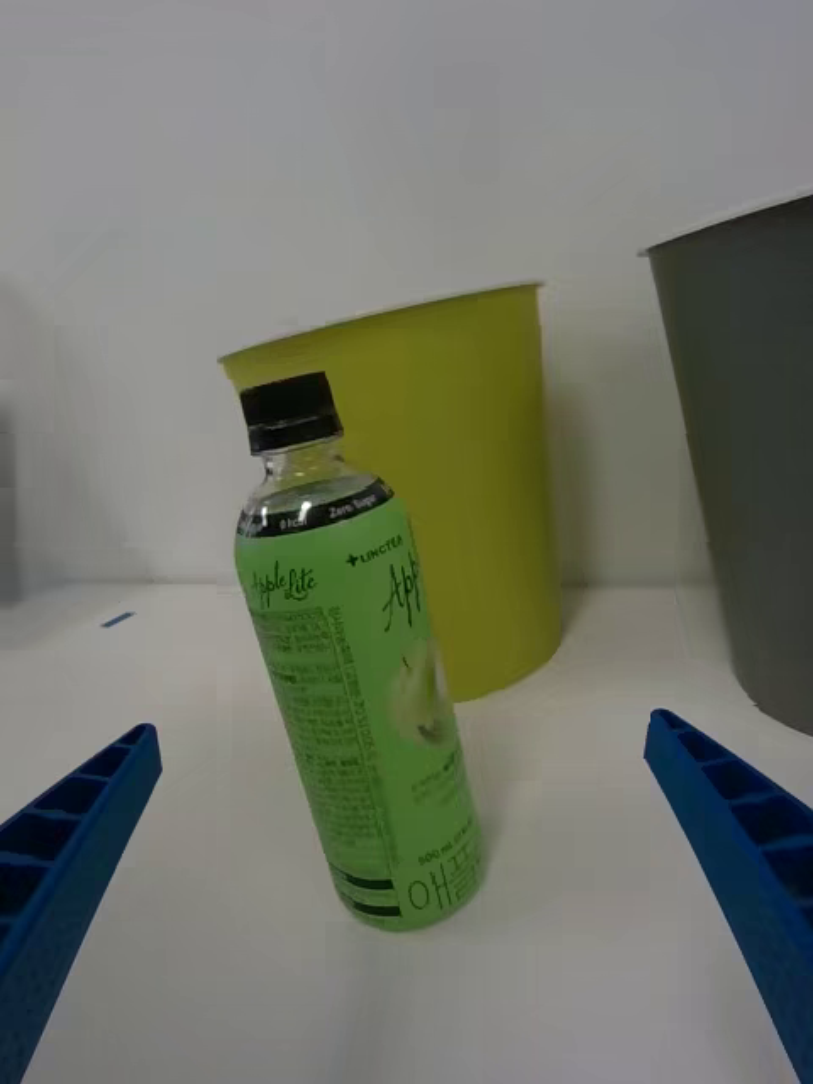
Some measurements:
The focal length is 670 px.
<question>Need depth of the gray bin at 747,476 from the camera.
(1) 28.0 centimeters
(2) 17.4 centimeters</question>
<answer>(1) 28.0 centimeters</answer>
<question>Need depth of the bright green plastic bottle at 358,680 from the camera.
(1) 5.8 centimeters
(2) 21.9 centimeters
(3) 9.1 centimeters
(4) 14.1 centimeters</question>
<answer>(2) 21.9 centimeters</answer>
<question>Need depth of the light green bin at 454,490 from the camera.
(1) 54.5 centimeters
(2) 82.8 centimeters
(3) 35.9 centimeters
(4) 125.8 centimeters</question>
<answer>(3) 35.9 centimeters</answer>
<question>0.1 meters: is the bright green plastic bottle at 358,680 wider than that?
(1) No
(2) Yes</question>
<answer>(1) No</answer>
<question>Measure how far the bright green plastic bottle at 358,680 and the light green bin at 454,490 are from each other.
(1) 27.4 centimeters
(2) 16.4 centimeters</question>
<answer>(2) 16.4 centimeters</answer>
